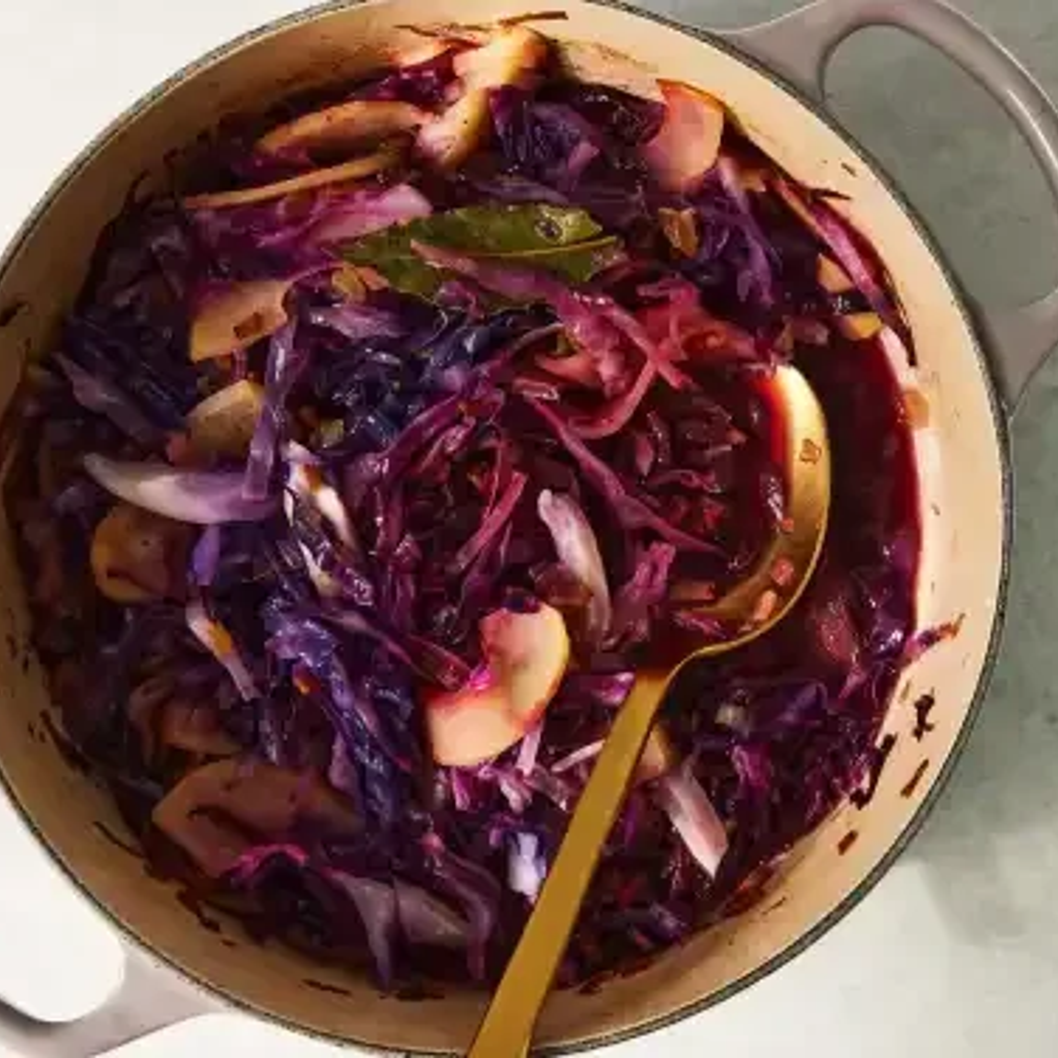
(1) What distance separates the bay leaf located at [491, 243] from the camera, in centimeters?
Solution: It's 68.5 cm away.
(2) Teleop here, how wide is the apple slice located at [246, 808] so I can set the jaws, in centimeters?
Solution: The apple slice located at [246, 808]: about 2.5 cm.
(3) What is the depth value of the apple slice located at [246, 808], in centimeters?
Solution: That's 69.0 cm.
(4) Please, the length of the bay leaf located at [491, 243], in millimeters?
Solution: I'd guess 64 mm.
